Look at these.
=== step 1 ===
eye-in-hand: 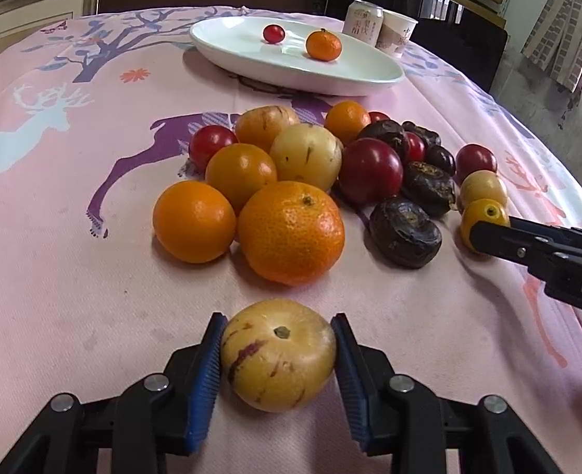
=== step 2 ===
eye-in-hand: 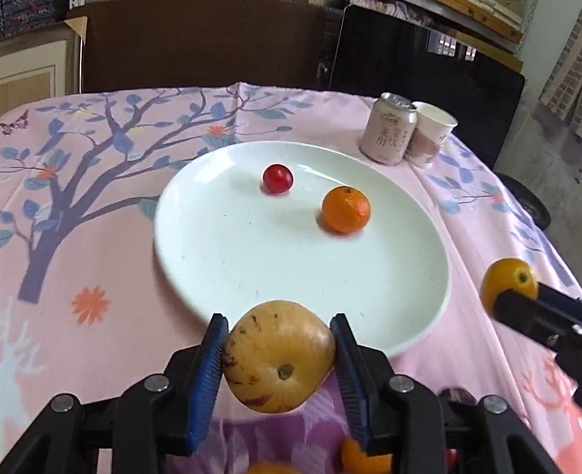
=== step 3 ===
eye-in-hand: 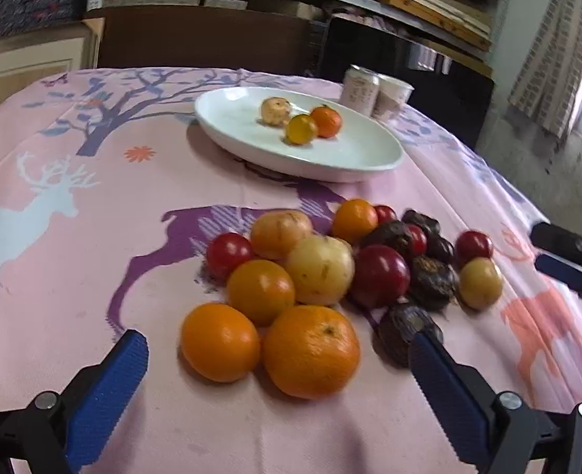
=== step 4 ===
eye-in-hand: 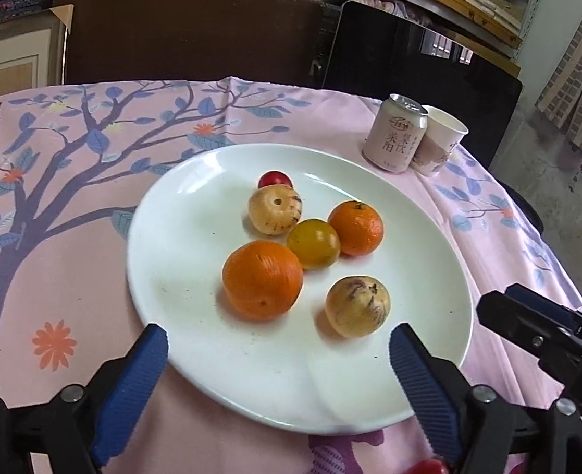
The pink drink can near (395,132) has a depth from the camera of 36.1 cm.
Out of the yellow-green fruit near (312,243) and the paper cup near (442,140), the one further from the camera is the paper cup.
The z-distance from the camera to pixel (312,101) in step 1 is 28.7 cm.
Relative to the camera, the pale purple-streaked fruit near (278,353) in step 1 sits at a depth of 9.3 cm.
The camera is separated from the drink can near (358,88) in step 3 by 51.7 cm.
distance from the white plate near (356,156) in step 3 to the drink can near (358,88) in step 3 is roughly 21.3 cm
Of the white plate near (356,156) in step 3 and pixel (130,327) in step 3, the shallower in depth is pixel (130,327) in step 3.
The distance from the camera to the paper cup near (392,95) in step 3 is 53.5 cm.
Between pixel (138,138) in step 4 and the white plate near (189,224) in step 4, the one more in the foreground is the white plate near (189,224) in step 4.
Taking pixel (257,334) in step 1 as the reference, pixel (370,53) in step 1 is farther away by 28.9 cm.
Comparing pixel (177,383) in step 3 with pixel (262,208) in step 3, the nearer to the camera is pixel (177,383) in step 3.
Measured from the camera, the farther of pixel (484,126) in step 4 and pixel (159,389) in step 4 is pixel (484,126) in step 4.
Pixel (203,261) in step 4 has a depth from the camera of 21.9 cm.
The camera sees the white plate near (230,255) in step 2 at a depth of 25.7 cm.
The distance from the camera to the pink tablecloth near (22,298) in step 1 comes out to 10.9 cm.
